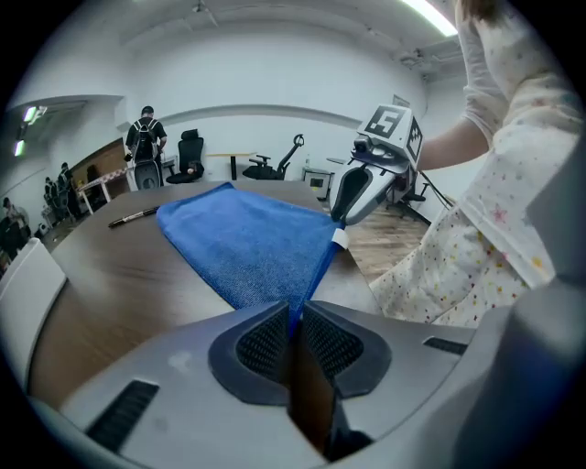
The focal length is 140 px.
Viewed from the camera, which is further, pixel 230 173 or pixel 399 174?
pixel 230 173

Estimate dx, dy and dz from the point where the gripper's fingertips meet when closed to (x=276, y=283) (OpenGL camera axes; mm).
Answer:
(-28, 4, -24)

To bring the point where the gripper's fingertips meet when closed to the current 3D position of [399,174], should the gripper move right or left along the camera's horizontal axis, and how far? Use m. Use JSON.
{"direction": "right", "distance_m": 0.134}

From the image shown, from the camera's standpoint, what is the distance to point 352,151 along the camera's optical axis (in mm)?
211

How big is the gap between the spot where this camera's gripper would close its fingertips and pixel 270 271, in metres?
0.05

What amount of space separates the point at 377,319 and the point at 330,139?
2648mm

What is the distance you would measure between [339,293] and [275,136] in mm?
2476

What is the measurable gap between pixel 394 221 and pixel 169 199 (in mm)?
2631

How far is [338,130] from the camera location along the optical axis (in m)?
1.97

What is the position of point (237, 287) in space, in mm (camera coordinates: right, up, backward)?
(-57, -51, -124)

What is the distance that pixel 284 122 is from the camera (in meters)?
1.83

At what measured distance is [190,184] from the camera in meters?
0.38

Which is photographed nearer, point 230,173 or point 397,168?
point 397,168

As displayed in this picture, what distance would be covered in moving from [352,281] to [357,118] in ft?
9.39

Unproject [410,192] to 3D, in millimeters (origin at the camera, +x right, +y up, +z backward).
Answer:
(2184, 800, -2138)

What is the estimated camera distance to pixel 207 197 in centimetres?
27.3

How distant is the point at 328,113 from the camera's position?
5.909 ft

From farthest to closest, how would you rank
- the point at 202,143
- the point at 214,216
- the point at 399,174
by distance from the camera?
1. the point at 202,143
2. the point at 214,216
3. the point at 399,174

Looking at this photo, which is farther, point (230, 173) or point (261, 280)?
point (230, 173)

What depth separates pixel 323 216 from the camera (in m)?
0.24

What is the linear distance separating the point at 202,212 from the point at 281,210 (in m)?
0.15

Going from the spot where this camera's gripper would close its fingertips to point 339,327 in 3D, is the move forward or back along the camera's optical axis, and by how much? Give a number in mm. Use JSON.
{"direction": "back", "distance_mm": 45}

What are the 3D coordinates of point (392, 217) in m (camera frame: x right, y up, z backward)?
(1.678, 0.299, -2.125)

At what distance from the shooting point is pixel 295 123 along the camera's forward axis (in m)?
1.86

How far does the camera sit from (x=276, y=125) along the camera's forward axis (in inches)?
73.05

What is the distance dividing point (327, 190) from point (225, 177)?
1.79 m

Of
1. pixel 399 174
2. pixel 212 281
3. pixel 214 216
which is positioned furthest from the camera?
pixel 214 216
